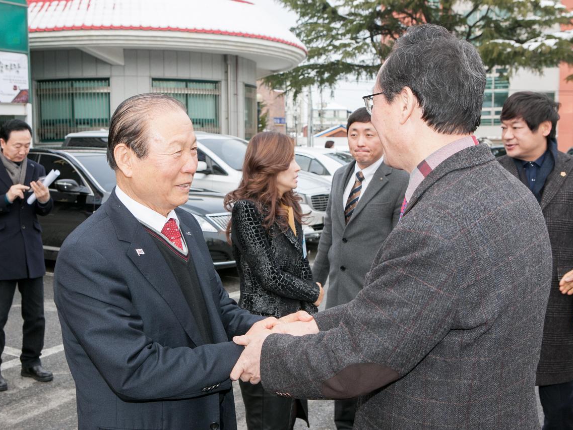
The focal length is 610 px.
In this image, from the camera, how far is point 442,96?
1727mm

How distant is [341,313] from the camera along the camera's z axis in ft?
7.63

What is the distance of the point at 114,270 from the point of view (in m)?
1.87

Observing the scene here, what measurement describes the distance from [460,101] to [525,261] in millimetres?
481

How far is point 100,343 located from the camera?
1812mm

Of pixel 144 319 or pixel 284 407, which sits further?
pixel 284 407

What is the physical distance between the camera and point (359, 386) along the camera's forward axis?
5.49 feet

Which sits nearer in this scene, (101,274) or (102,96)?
(101,274)

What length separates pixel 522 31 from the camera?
22636mm

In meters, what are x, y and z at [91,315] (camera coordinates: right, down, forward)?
(-0.58, 0.30, 1.82)

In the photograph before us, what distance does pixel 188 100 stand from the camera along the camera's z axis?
1770 centimetres

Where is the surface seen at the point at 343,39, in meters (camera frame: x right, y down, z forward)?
(2.18, -6.69, 23.16)

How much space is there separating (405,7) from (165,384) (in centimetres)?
2166

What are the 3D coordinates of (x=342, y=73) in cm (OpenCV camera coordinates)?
(225, -563, 2428)

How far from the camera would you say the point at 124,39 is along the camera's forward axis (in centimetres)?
1591

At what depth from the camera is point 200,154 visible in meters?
10.8

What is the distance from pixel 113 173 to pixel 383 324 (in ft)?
23.9

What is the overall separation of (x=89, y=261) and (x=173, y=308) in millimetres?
308

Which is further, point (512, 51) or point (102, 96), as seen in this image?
point (512, 51)

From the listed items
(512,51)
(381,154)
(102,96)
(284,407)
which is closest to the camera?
(284,407)

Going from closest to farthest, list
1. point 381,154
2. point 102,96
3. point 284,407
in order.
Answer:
point 284,407 < point 381,154 < point 102,96

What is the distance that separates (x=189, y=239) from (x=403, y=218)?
882mm

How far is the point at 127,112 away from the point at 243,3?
17.0m
